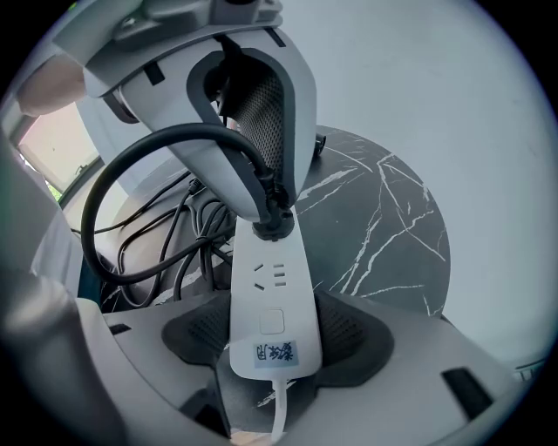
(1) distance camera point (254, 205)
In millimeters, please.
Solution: 68 mm
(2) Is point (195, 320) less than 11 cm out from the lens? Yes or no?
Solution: yes
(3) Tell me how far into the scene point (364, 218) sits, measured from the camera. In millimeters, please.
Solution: 146 mm
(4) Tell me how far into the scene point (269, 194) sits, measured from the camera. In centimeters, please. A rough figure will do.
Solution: 7 cm
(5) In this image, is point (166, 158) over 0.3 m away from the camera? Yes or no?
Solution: yes
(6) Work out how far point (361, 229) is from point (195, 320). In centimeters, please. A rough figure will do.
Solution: 17 cm
